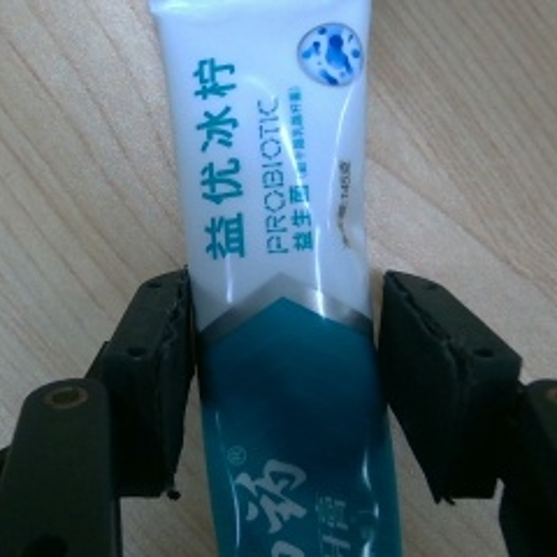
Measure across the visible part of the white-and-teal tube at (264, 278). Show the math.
True size ≈ 2.8 cm
Opposite edges: (191, 283), (367, 273)
Apparent size = sqrt((367 - 191)^2 + (283 - 273)^2) = 176 px
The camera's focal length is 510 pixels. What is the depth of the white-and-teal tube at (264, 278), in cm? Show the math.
Depth = focal length * true size / apparent size = 510 * 2.8 / 176 = 8.1 cm
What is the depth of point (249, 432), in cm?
7.8
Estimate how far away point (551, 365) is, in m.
0.109
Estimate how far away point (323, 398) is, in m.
0.077
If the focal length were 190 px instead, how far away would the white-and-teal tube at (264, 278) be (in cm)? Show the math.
Depth = focal length * true size / apparent size = 190 * 2.8 / 176 = 3.0 cm
